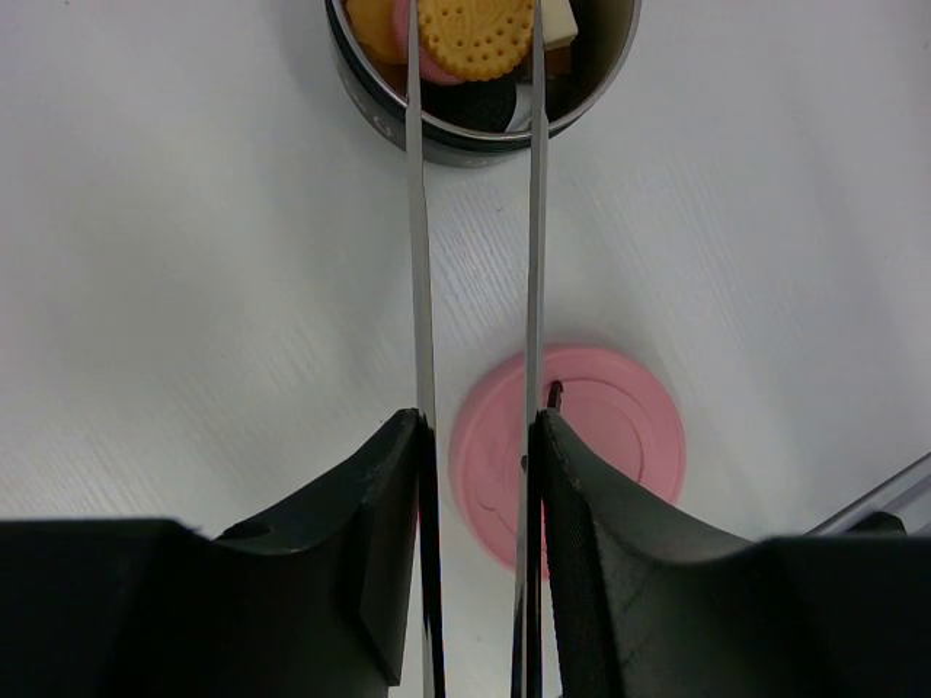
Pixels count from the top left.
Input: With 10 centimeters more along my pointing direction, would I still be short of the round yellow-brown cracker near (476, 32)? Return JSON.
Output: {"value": true}
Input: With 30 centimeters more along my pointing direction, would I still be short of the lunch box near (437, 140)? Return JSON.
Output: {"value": false}
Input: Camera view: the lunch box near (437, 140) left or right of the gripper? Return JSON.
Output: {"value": "left"}
